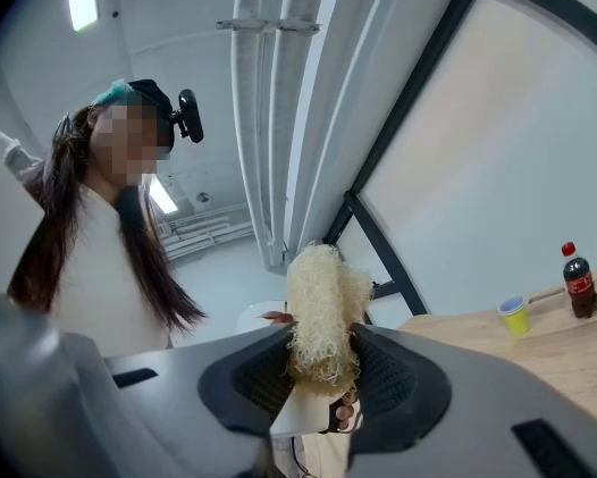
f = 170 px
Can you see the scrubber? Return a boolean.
True

